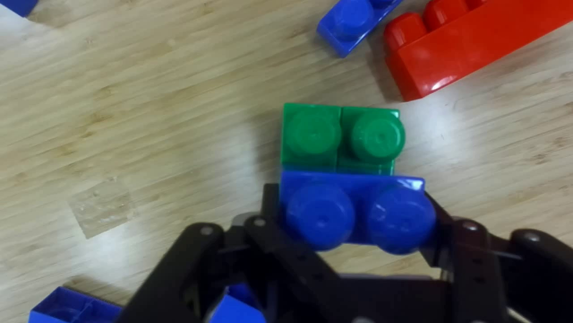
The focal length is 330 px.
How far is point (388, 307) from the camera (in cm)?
8.5
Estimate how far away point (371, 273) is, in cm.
28.3
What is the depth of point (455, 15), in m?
0.227
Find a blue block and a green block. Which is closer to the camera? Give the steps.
Blue block: at (319, 217), depth ≈ 13.1 cm
Green block: at (313, 134), depth ≈ 16.4 cm
Depths: 13.1 < 16.4
Closer to the camera: blue block
